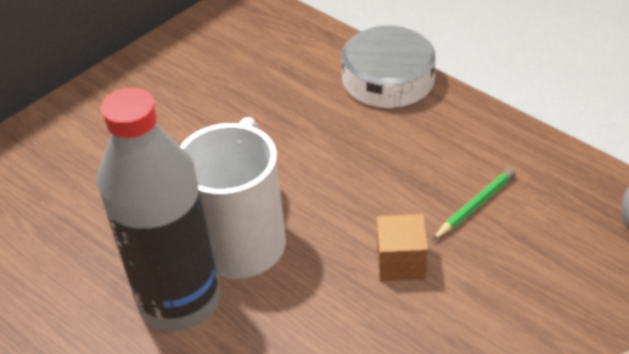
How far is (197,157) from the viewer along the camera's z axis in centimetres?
68.6

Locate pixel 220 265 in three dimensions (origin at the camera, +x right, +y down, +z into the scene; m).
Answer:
(-0.070, 0.066, 0.689)

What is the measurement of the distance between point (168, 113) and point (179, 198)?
10.48 inches

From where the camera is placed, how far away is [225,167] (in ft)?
2.320

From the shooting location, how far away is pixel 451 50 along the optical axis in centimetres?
199.1

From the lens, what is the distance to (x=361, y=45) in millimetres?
836

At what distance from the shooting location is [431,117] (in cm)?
81.6

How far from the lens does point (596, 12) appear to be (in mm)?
2066

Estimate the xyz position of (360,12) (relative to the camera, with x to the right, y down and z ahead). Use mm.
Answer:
(106, -373, 2103)

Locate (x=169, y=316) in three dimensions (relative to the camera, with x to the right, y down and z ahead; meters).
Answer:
(-0.102, 0.099, 0.653)

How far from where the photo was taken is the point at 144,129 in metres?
0.554

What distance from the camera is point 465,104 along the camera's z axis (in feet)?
2.711

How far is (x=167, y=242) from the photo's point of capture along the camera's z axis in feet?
1.968
